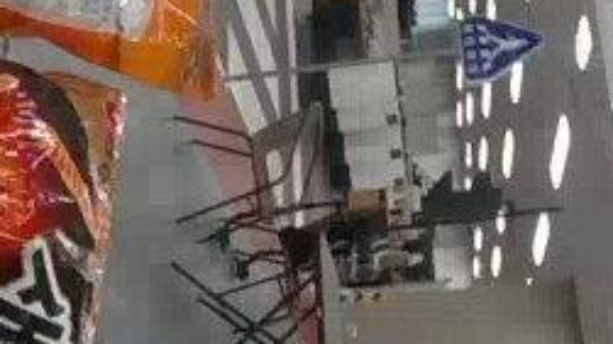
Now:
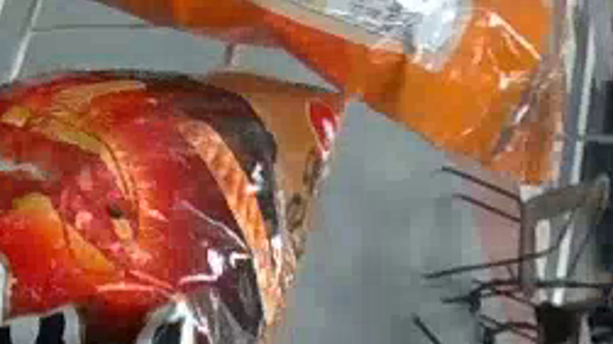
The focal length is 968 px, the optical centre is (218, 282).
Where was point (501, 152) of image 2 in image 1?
[186, 83]
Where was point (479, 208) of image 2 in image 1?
[212, 150]
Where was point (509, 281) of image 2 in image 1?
[250, 213]
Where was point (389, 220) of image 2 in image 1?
[134, 174]
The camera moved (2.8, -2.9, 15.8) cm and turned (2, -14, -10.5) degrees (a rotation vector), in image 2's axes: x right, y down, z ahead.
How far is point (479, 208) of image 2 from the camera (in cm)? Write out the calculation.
In image 1: (212, 150)
Lens distortion: small
Without the rotation = (212, 150) rotated by (-2, 14, 10.5) degrees = (473, 204)
Shift in x = 473 − 479 = -6 px, too small to triangulate
Estimated depth ≈ 507.3 cm
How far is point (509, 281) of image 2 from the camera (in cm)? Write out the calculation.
In image 1: (250, 213)
Lens distortion: small
Without the rotation = (250, 213) rotated by (-2, 14, 10.5) degrees = (502, 274)
Shift in x = 502 − 509 = -7 px, too small to triangulate
Estimated depth ≈ 485.3 cm
